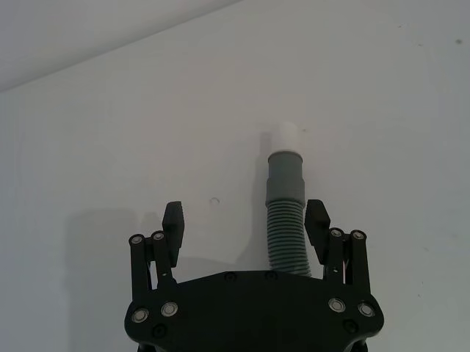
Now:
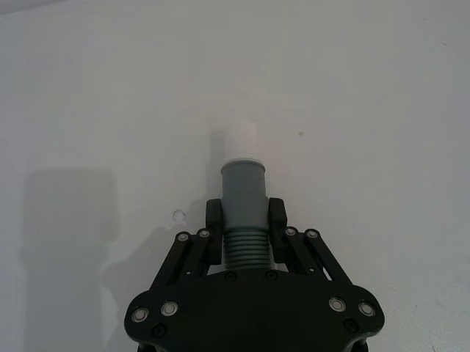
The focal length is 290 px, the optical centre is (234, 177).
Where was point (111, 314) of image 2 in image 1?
hidden
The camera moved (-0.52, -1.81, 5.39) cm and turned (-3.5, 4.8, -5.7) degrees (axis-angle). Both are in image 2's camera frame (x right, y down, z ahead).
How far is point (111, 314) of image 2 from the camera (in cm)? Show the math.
Same point in image 1: hidden, so can't triangulate
Depth ≈ 16.3 cm
